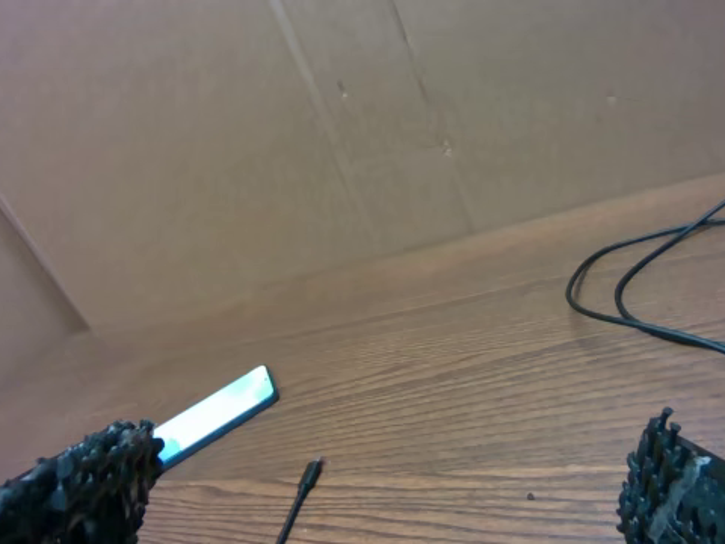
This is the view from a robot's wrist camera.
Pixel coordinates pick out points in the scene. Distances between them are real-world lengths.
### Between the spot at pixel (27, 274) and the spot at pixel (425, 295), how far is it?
Measured in 3D, the distance from the spot at pixel (425, 295) to the spot at pixel (27, 274) is 86.8 cm.

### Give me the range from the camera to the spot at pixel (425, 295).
The depth of the spot at pixel (425, 295) is 55.0 cm.

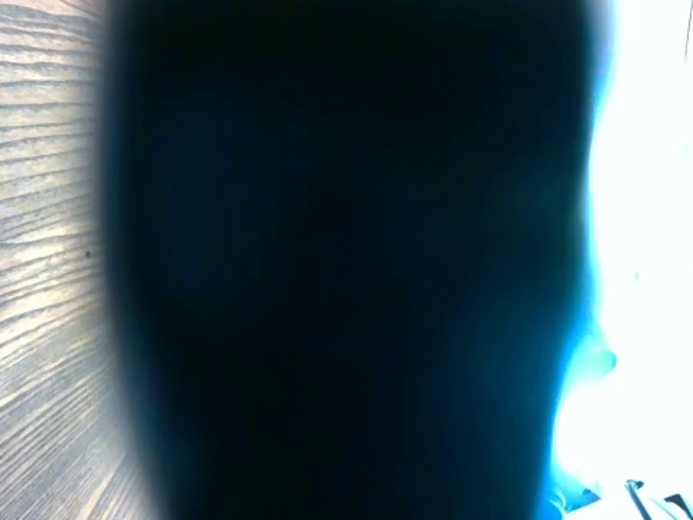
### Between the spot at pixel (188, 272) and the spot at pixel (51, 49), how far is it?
Measured in 3D, the distance from the spot at pixel (51, 49) to the spot at pixel (188, 272) is 15.2 cm.

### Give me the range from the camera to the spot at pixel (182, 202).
The depth of the spot at pixel (182, 202) is 32.4 cm.

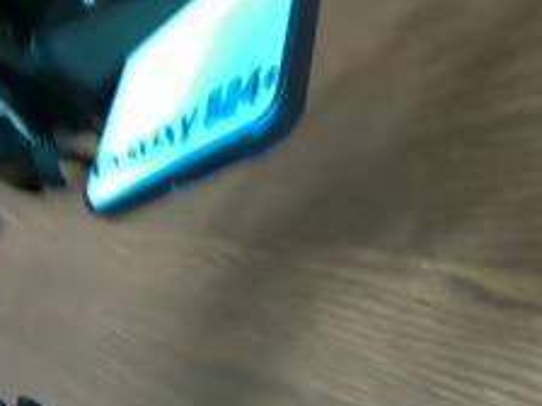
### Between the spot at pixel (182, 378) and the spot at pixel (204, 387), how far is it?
Measured in 3D, the distance from the spot at pixel (204, 387) to the spot at pixel (182, 378) is 2.6 cm.

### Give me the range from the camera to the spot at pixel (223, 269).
The depth of the spot at pixel (223, 269) is 48.9 cm.

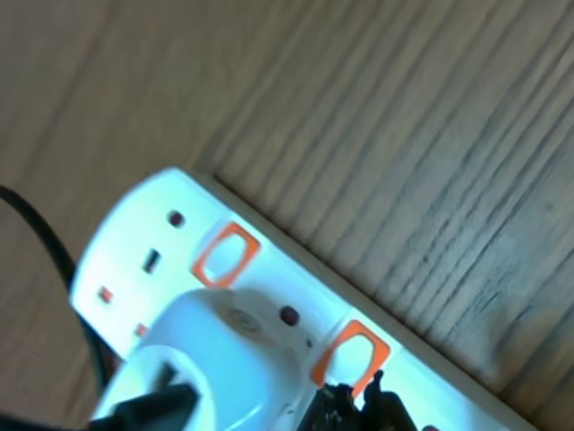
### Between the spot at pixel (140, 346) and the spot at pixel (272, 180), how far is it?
Measured in 3D, the distance from the spot at pixel (272, 180) to the spot at pixel (140, 346) is 7.9 cm.

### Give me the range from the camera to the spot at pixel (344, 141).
The depth of the spot at pixel (344, 141) is 19.5 cm.

